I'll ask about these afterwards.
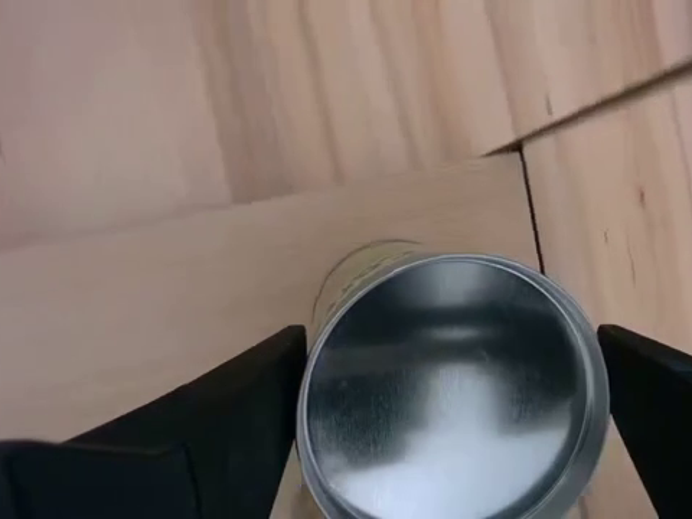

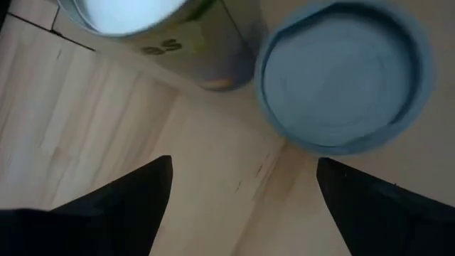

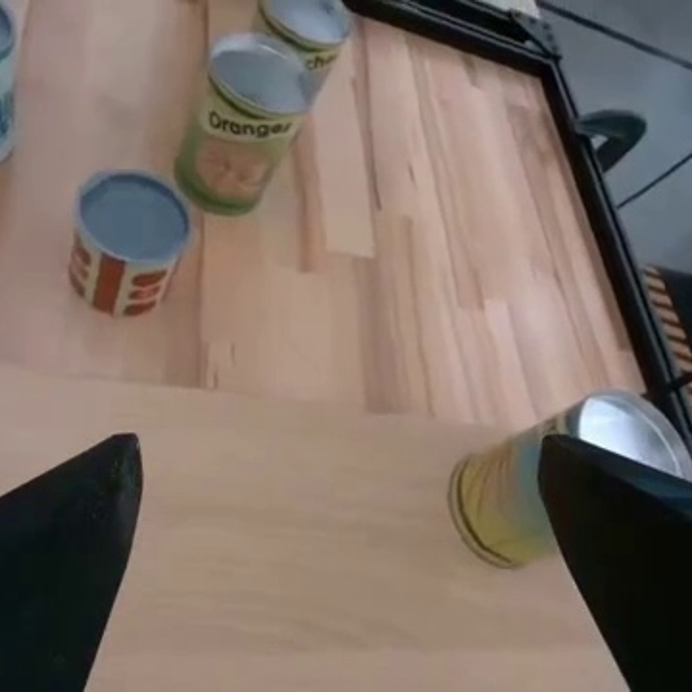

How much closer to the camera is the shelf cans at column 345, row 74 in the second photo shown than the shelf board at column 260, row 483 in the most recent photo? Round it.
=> 22 centimetres
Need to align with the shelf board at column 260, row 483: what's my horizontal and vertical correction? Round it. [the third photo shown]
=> left by 3 centimetres / down by 12 centimetres
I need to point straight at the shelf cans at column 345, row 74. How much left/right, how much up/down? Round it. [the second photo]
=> right by 4 centimetres / up by 5 centimetres
